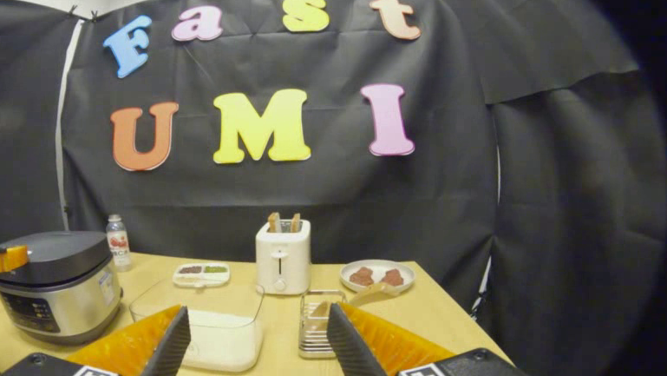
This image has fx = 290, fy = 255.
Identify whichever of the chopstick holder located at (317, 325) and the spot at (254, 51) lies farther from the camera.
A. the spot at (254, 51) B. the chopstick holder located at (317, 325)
A.
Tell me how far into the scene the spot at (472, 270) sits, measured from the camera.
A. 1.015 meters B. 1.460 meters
A.
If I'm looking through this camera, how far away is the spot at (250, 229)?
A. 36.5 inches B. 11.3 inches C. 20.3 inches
A.
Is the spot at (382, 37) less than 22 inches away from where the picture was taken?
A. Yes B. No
B.
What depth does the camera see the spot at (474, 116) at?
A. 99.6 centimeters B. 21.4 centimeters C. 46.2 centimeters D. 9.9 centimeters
A.
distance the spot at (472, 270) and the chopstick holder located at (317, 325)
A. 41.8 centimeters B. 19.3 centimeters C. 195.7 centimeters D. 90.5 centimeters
D.
